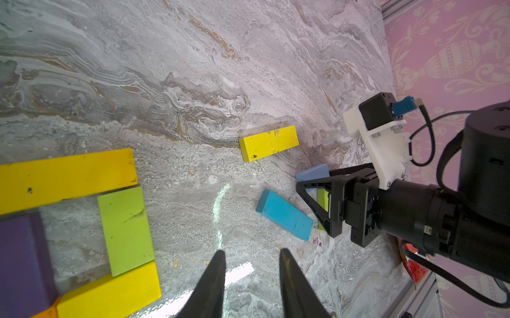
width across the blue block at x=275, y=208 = 3.0 centimeters
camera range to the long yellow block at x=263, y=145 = 22.7 centimeters
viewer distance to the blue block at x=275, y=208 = 22.6 centimeters
